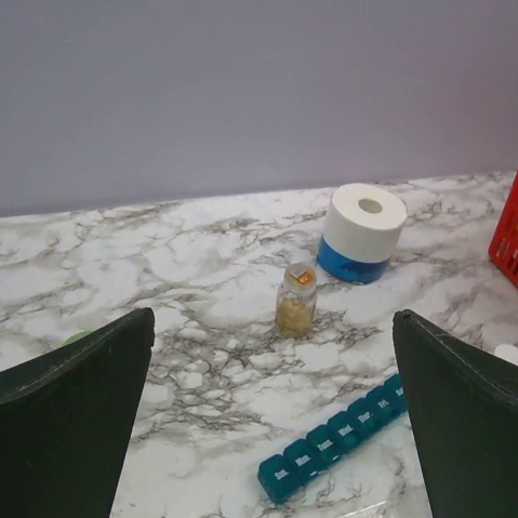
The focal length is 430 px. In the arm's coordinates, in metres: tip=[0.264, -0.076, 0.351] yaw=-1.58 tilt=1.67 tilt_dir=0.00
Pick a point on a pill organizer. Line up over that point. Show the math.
Pill organizer: at (310, 455)
Where the gripper would land: below the picture
Offset right in the picture ≈ 0.057 m
Offset up in the picture ≈ 0.076 m
Picture right, in the arm's axes = (cos(yaw), sin(yaw)) = (cos(-1.58), sin(-1.58)) = (-0.009, -1.000)
Picture up, in the arm's axes = (-sin(yaw), cos(yaw)) = (1.000, -0.009)
Move = offset right · picture right + offset up · picture up = 0.057 · (-0.009, -1.000) + 0.076 · (1.000, -0.009) = (0.075, -0.058) m
New position = tip + move = (0.264, -0.076) + (0.075, -0.058) = (0.339, -0.134) m
Distance to move = √(0.075² + (-0.058)²) = 0.095 m
Lined up already (within 0.02 m)? 0.095 ≥ 0.02, so no
